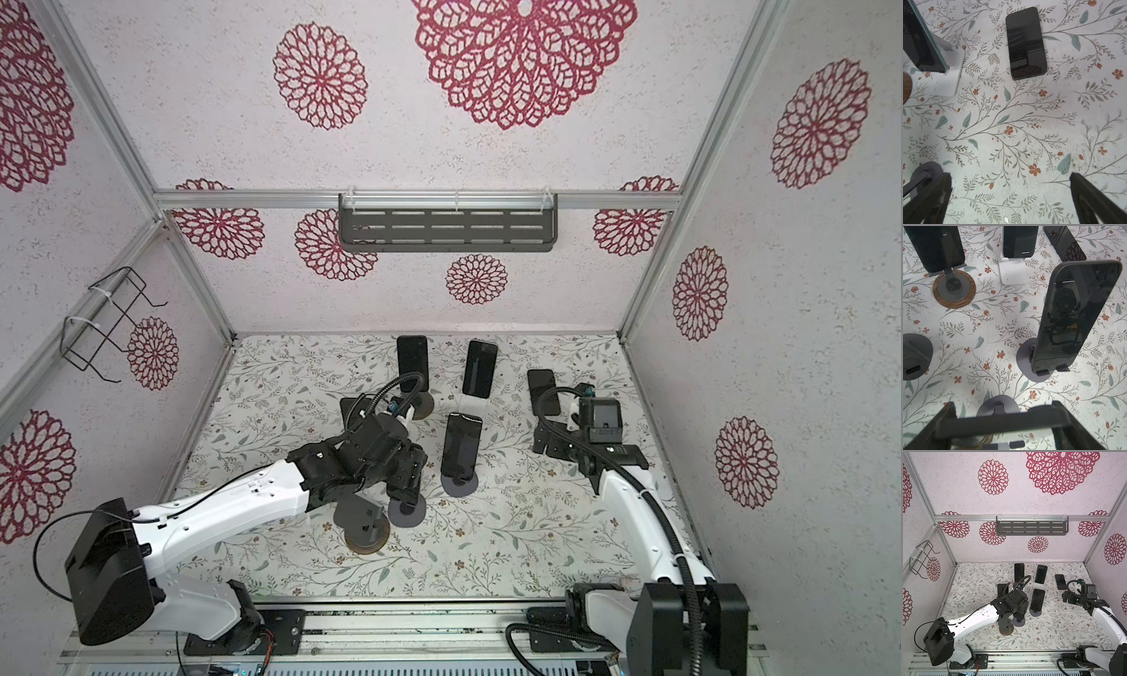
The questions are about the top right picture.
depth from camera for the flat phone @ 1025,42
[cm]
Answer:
25.8
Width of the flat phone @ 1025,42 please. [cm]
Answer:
7.2
